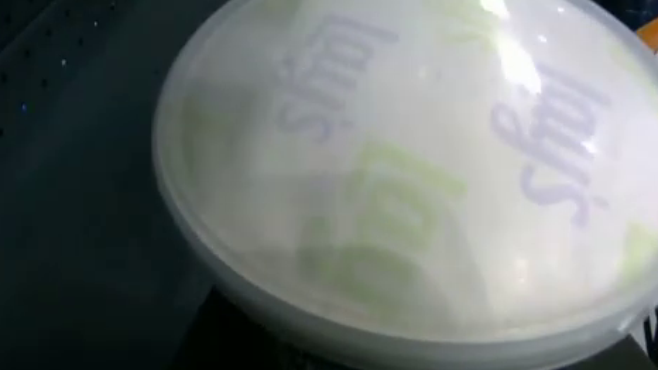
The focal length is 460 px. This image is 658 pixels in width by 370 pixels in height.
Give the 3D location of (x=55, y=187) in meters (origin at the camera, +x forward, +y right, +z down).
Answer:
(0.314, -0.176, 0.002)

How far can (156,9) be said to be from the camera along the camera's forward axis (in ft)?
1.395

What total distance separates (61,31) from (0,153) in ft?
0.343

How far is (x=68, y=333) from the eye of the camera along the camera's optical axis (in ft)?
0.840

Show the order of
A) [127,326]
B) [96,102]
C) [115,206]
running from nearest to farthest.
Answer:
1. [127,326]
2. [115,206]
3. [96,102]

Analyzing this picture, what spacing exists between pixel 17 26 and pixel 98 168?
0.113 metres

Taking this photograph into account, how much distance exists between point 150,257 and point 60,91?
0.161m

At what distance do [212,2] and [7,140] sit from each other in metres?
0.213

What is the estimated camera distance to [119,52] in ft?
1.280

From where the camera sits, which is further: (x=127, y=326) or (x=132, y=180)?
(x=132, y=180)

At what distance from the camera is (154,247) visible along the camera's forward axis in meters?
0.290

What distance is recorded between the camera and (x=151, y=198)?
1.027 ft

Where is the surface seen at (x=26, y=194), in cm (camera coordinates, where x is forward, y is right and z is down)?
(30.8, -19.1, 0.6)

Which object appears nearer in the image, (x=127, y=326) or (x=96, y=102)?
(x=127, y=326)

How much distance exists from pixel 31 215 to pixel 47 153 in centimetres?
5.1

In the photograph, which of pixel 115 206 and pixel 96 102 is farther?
pixel 96 102

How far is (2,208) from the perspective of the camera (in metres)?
0.301

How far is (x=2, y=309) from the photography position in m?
0.262

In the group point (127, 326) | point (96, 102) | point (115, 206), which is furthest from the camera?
point (96, 102)

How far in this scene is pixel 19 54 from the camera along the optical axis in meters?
0.339

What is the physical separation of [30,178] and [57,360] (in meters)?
0.128

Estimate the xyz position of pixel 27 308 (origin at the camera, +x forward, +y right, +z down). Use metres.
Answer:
(0.263, -0.164, 0.068)

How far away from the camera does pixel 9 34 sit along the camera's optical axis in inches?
13.05
